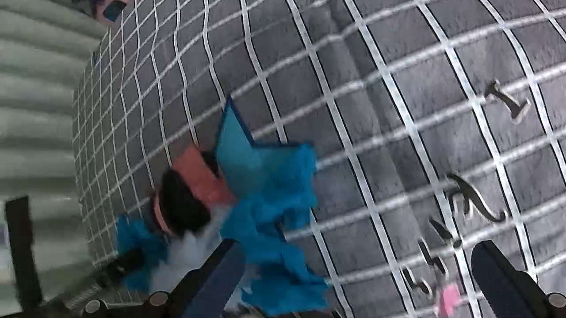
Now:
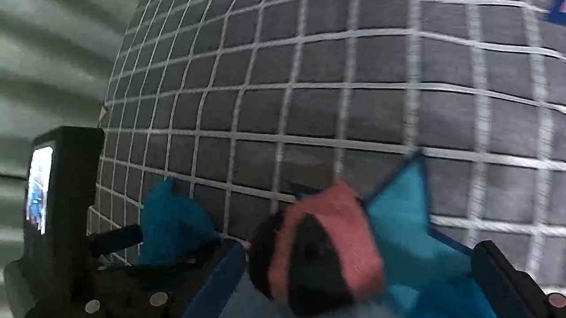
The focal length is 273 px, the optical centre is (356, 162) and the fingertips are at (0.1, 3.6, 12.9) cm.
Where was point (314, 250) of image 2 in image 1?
[173, 195]
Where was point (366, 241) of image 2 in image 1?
[209, 174]
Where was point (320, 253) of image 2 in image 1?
[178, 196]
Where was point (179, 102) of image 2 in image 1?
[116, 162]
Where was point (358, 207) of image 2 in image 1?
[202, 157]
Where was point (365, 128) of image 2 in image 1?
[199, 104]
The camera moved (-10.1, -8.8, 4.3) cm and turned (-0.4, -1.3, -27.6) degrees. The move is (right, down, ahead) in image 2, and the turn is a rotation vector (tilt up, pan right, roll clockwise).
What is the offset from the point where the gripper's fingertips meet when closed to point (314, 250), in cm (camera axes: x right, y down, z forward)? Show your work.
Match in image 1: (173, 195)
Lens distortion: too large to triangulate
Depth by eye ~ 12.2 cm
Right of the camera ~ -2.0 cm
Down from the camera ~ 4.1 cm
From the fingertips = (right, down, depth) - fingertips = (-2.0, 4.1, 12.2) - (0.1, 3.6, 12.9) = (-2.1, 0.5, -0.7) cm
Between the fingers? maybe
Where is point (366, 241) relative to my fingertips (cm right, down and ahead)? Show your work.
Match in image 1: (209, 174)
Lens distortion: too large to triangulate
Depth by eye ~ 13.4 cm
Right of the camera = (x - centre x) * depth / focal length = (366 - 356) * 13.4 / 273 = 0.5 cm
Down from the camera = (y - centre y) * depth / focal length = (241 - 162) * 13.4 / 273 = 3.9 cm
From the fingertips = (right, down, depth) - fingertips = (0.5, 3.9, 13.4) - (0.1, 3.6, 12.9) = (0.4, 0.3, 0.5) cm
Between the fingers? yes
